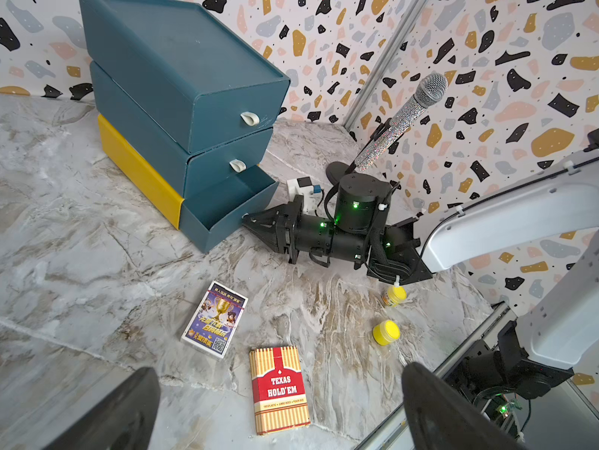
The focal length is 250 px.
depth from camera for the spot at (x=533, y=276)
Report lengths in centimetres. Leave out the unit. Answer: 68.0
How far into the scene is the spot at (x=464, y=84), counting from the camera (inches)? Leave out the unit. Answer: 28.5
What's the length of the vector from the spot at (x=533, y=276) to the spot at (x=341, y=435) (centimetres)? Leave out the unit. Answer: 64.6
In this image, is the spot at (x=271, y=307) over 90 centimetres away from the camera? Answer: no
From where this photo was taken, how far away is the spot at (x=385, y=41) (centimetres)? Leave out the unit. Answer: 80.8
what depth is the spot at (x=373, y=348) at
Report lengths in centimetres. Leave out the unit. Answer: 44.8
